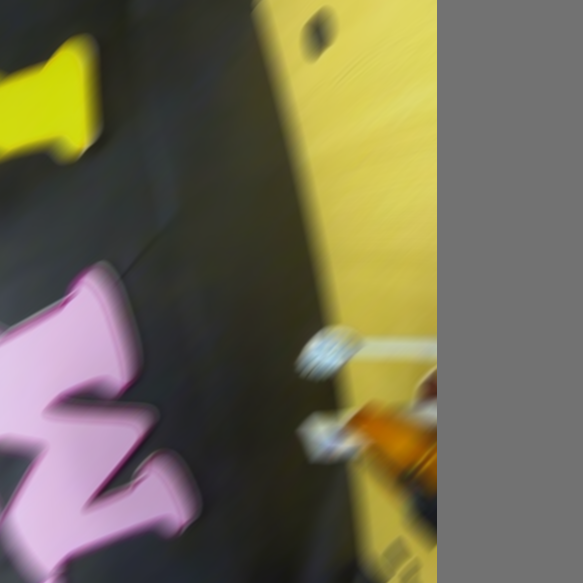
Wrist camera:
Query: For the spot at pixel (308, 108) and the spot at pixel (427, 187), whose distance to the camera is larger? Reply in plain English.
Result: I'd go with the spot at pixel (308, 108).
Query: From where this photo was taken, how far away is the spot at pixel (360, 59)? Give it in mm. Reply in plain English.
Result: Its depth is about 330 mm.
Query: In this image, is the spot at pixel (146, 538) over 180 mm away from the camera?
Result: yes
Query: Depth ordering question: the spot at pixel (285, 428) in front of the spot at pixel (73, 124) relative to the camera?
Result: no
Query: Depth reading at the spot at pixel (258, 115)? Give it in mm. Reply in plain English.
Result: Roughly 509 mm.
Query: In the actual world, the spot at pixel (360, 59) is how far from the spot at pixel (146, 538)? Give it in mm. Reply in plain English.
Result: The distance is about 638 mm.
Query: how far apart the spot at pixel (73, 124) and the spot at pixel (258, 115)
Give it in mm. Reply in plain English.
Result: The distance is about 276 mm.
